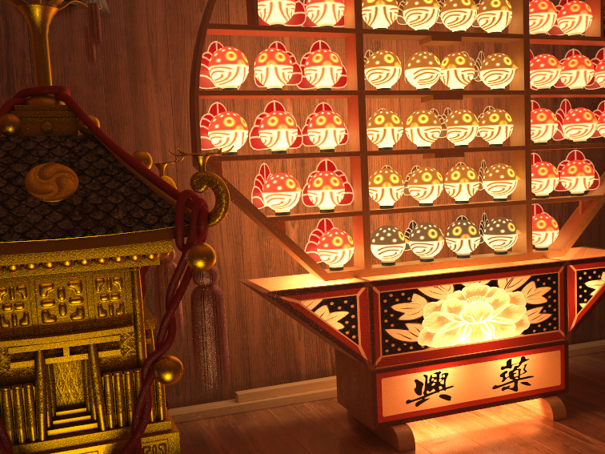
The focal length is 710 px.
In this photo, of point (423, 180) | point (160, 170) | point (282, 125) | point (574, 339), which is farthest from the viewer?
point (574, 339)

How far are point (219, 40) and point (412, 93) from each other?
90 centimetres

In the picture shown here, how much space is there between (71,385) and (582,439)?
1.94 meters

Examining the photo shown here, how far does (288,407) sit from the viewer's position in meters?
3.07

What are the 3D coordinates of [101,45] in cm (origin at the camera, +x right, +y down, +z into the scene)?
(-38, -34, 136)

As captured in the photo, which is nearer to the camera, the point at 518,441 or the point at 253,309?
the point at 518,441

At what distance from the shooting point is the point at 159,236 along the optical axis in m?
1.28

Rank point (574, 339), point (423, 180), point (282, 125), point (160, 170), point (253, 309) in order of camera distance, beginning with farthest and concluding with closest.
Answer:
point (574, 339) > point (253, 309) > point (423, 180) > point (282, 125) > point (160, 170)

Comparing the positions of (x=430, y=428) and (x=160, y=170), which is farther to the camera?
(x=430, y=428)

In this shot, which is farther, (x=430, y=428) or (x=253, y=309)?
(x=253, y=309)

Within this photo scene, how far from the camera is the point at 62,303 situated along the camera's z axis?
1.33m

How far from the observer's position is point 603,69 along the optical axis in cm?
299

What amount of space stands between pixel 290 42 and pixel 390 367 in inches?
59.0

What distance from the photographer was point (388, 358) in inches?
101

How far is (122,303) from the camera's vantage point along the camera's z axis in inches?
53.7

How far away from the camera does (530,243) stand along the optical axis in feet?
9.45

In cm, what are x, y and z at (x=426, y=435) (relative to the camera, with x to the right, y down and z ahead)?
(47, 79, 266)

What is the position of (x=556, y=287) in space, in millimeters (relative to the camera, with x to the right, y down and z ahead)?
(1014, 243, 2784)

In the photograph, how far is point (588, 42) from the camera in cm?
297

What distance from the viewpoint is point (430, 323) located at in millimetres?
2603

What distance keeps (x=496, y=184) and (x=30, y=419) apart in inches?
81.0

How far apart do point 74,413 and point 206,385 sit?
278 millimetres

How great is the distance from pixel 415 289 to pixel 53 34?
1724mm
